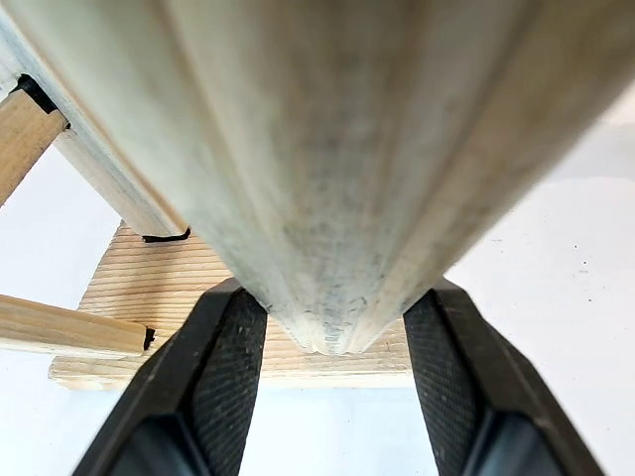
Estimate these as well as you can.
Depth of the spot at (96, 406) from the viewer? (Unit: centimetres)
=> Approx. 19.3 cm
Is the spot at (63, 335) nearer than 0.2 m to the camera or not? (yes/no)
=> Yes
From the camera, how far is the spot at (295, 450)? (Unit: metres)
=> Approx. 0.168 m
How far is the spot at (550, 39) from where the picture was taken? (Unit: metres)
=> Approx. 0.030 m
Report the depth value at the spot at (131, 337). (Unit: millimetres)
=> Approx. 174 mm
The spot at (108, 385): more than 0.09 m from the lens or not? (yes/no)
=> Yes
